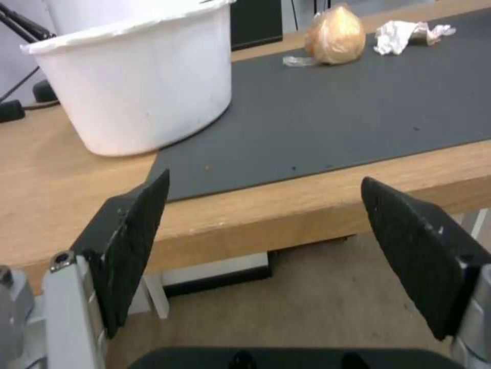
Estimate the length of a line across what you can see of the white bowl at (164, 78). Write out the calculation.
Actual span: about 17.7 cm
Edge pixels: (61, 103), (230, 63)
Apparent span = sqrt((230 - 61)^2 + (103 - 63)^2) = 174 px
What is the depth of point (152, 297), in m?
1.047
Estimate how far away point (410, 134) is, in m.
0.203
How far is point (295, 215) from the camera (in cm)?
16.5
